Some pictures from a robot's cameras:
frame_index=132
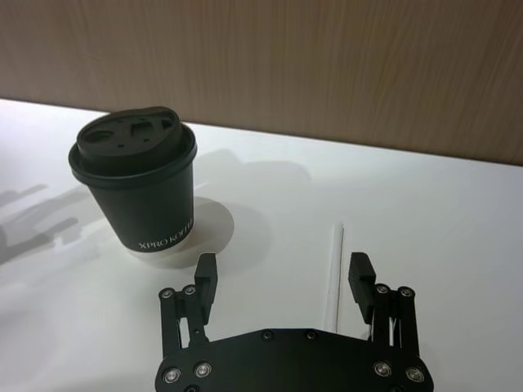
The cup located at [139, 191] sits 8.3 inches from the camera.
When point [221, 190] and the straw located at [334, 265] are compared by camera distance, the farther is point [221, 190].
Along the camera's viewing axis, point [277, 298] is 9.9 inches out.
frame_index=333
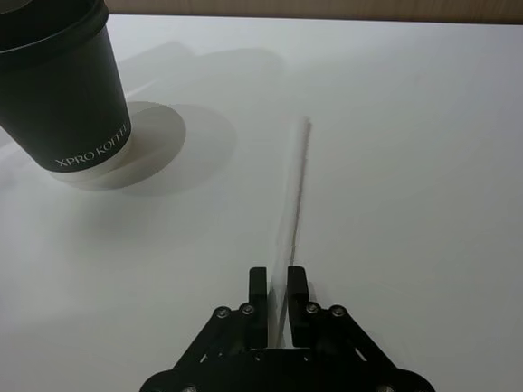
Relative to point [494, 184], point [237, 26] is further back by 5.4 inches.
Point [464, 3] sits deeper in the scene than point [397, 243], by 5.4 inches.
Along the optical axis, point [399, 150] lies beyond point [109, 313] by 2.7 inches.
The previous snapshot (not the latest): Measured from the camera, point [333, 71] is 14.8 inches away.
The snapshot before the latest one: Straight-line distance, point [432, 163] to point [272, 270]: 10.5 inches.
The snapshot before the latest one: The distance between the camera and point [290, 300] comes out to 9.9 inches.
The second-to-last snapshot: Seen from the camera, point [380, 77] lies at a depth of 14.4 inches.
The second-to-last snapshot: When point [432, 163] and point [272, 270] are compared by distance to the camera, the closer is point [272, 270].
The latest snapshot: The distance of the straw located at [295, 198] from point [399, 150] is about 3.3 inches.
